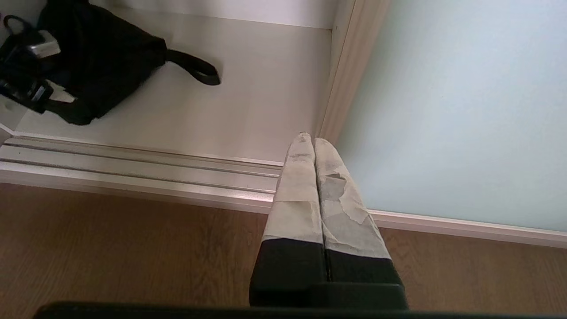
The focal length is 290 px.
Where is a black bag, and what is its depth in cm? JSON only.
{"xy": [98, 58], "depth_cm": 67.9}
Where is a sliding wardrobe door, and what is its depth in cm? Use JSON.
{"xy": [465, 111], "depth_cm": 28.8}
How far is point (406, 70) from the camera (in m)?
0.245
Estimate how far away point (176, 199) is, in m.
0.691
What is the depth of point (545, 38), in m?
0.207
